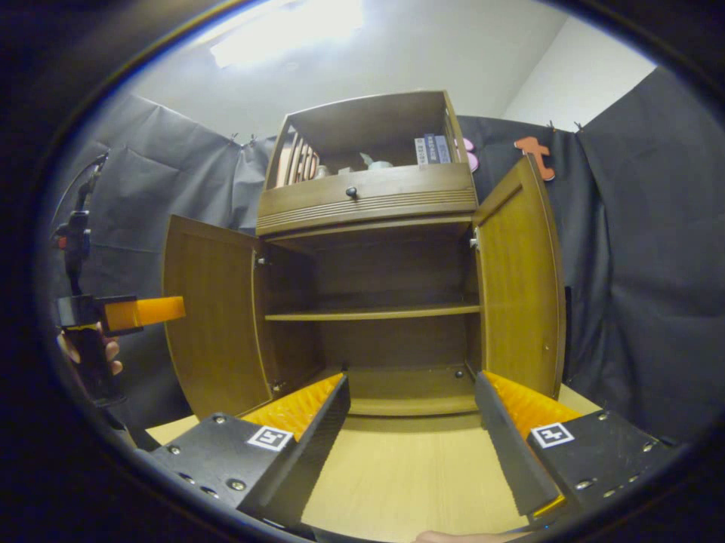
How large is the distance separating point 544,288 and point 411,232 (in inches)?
15.97

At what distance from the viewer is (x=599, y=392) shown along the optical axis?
0.59m

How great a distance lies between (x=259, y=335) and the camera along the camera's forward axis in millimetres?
566

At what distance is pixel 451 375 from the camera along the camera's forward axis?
73.6 centimetres

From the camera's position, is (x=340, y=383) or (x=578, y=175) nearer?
(x=340, y=383)

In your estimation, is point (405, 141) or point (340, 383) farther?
point (405, 141)

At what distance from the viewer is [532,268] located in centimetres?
25.1

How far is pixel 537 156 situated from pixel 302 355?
1.40m

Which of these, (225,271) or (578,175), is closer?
(225,271)

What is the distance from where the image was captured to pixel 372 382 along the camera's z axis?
75.1 cm

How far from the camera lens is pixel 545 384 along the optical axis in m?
0.20

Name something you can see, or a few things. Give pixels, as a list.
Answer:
- pale wooden table (410,475)

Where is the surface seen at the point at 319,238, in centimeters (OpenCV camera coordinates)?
(-11.5, -9.6, 62.3)

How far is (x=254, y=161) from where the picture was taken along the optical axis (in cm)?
101.9

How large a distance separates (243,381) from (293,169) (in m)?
0.78

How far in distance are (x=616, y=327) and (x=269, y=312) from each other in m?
1.36

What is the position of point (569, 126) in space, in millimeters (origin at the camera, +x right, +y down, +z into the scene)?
(1199, -1078, 820)

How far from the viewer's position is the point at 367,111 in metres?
0.71
